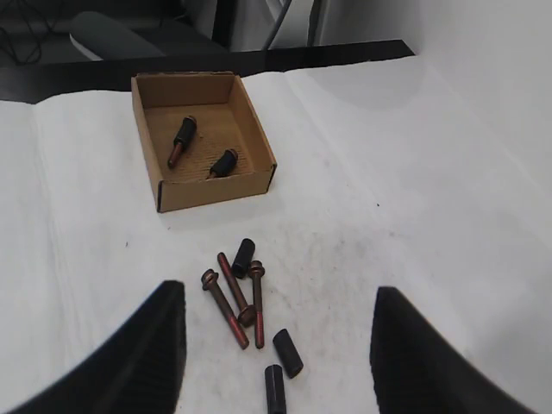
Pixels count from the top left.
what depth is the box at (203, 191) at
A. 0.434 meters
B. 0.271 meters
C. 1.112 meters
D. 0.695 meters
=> A.
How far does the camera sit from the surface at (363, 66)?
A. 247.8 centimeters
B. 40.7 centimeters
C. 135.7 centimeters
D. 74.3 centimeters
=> D.
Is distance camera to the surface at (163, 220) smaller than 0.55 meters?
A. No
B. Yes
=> B.
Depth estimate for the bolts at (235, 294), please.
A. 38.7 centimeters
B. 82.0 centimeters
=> A.
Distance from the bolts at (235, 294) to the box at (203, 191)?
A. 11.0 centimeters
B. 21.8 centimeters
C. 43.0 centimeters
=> A.
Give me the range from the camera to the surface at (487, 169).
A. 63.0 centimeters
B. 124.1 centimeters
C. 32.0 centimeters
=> A.
